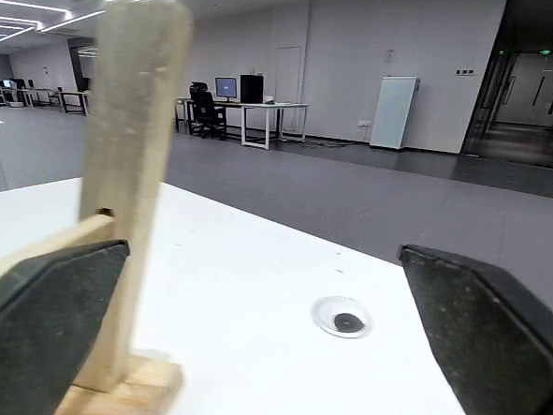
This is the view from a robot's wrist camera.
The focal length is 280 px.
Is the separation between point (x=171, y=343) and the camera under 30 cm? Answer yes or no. Yes
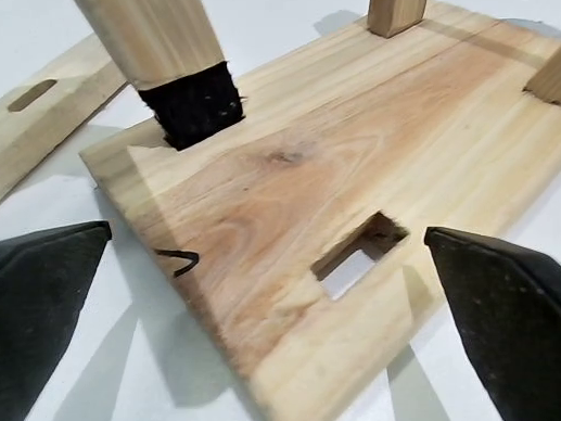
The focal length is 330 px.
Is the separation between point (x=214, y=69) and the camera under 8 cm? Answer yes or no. No
